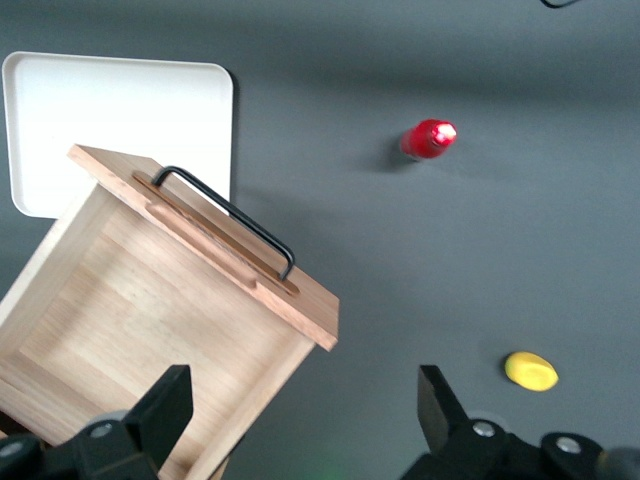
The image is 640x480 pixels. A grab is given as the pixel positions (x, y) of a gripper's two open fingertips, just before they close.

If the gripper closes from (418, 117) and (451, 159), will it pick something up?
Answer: Yes

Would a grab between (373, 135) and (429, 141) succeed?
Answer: No

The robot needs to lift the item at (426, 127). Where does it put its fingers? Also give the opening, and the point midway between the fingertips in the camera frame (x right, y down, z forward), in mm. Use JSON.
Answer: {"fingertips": [[432, 159], [434, 111]], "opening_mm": 58, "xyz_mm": [131, -126, 463]}

